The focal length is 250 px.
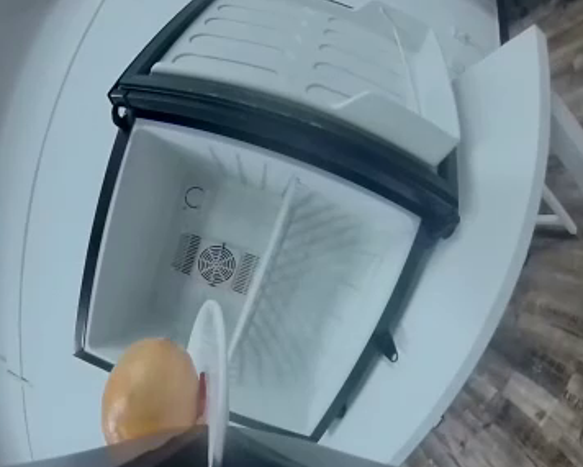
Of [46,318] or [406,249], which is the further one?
[46,318]

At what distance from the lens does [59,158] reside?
85.4cm

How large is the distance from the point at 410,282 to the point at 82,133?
131.4 cm

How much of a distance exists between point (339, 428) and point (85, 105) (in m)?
1.477

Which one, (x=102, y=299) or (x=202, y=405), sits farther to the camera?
(x=102, y=299)

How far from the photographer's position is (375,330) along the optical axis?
0.351m

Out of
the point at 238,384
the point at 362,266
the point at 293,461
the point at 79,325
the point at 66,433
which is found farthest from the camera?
the point at 66,433

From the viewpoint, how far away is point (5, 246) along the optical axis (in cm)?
77.6

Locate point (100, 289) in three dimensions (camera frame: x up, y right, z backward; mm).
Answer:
(-72, -289, -298)

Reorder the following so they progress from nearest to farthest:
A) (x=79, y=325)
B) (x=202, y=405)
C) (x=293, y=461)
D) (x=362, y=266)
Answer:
(x=293, y=461), (x=202, y=405), (x=79, y=325), (x=362, y=266)

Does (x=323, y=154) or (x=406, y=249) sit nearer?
(x=323, y=154)

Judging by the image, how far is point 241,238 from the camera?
53.0 centimetres

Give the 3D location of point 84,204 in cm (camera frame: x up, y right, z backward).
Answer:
(18.9, -88.6, -87.1)

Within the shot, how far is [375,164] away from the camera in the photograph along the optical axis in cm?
31.1

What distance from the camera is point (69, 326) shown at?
2.731 ft

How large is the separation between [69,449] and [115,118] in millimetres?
1997

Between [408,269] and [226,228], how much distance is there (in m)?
0.353

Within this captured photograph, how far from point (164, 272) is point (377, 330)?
17.41 inches

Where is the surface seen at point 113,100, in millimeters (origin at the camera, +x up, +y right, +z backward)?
(189, -210, -264)

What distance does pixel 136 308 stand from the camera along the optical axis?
0.428 metres

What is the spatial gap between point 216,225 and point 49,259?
40.45 inches

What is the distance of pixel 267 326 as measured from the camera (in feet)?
1.751

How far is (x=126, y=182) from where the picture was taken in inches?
12.38
